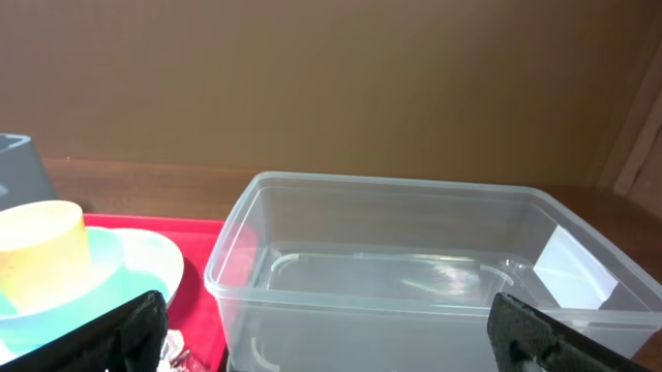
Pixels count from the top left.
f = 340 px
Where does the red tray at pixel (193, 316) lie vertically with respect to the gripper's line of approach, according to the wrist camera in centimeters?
Move 16.9 centimetres down.

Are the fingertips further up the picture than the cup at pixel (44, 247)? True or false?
False.

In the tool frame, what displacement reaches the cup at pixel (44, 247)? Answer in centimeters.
The gripper should go 22.1 centimetres left, 8.1 centimetres down and 14.2 centimetres forward.

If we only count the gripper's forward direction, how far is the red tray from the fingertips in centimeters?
The red tray is 15.8 centimetres ahead.

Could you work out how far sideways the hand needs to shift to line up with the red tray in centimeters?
My estimate is 12.5 centimetres left.

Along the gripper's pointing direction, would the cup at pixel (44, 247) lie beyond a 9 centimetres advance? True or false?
True

